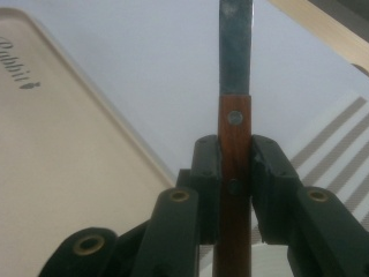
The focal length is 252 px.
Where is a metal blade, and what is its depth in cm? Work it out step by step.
Location: (235, 46)
Edges: (219, 47), (250, 47)
Apparent size = 250 − 219 = 31 px
Real size ≈ 1.1 cm
Depth = focal length × real size / apparent size = 252 × 1.1 / 31 = 8.9 cm
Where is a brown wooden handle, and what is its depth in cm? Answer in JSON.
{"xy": [233, 173], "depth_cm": 8.9}
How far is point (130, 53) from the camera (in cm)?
31.6
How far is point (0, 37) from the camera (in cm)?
29.8
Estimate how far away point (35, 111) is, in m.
0.259
